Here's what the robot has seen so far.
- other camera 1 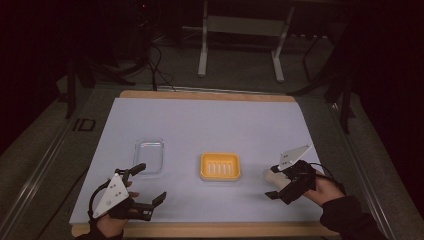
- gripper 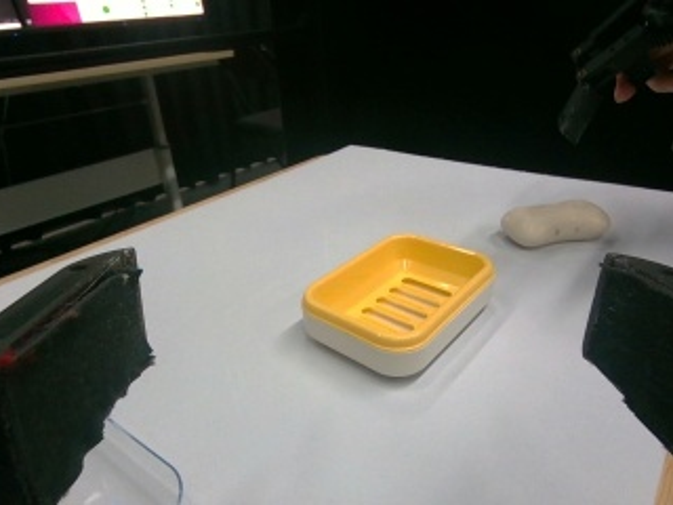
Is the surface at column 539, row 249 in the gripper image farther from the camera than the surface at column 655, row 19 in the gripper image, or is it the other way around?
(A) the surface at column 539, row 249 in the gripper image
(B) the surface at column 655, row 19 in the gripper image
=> A
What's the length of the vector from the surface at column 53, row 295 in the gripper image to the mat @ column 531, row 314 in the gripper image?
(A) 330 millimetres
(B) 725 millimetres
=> A
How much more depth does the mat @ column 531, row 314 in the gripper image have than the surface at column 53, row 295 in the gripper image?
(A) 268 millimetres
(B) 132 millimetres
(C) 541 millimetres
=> A
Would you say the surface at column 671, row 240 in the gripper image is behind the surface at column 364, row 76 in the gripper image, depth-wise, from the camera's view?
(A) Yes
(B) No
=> B
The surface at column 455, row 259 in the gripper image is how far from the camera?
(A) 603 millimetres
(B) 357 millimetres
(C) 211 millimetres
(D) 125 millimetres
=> B
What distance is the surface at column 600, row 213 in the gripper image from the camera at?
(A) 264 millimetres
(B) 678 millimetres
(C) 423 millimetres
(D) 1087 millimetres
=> C
